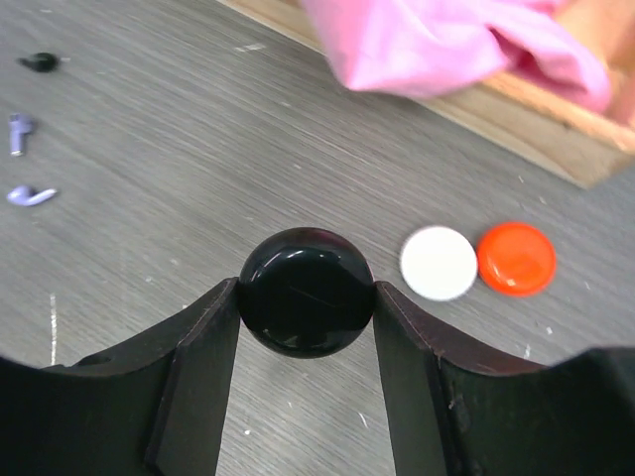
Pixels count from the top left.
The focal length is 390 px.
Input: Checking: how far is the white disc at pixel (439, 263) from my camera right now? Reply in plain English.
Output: I'd say 10.0 inches.
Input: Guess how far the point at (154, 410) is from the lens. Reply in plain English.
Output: It's roughly 2.8 inches from the lens.
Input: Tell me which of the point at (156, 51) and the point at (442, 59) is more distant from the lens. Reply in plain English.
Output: The point at (156, 51), it's more distant.
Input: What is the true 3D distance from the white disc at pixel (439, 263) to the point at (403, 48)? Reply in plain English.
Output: roughly 5.3 inches
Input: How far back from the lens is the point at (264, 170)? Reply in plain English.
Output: Its depth is about 11.6 inches.
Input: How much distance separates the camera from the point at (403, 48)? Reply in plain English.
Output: 8.9 inches or so.
